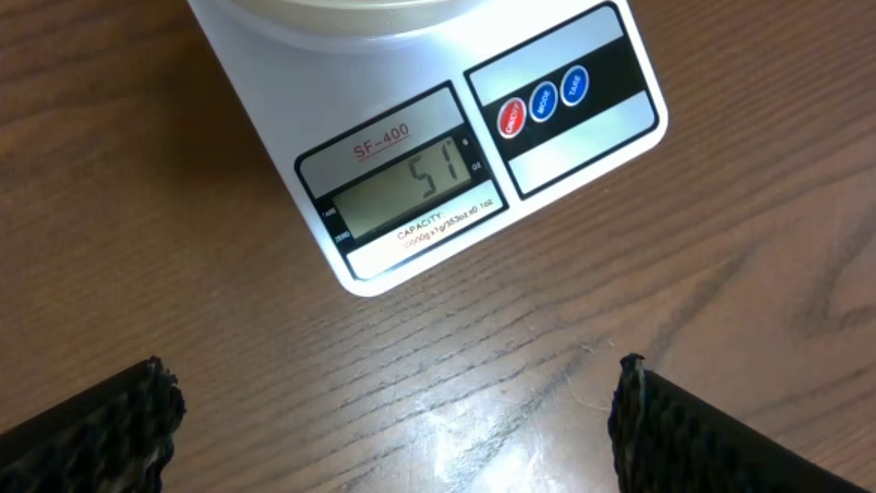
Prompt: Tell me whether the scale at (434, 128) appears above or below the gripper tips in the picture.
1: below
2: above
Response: 2

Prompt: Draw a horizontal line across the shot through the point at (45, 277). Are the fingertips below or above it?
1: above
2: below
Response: 2

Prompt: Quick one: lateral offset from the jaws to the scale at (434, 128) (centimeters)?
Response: Right: 1.4 centimetres

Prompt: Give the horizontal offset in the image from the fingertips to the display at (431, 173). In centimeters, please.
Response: Right: 1.3 centimetres

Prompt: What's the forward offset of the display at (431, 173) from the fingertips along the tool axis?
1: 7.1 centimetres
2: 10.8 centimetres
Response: 2

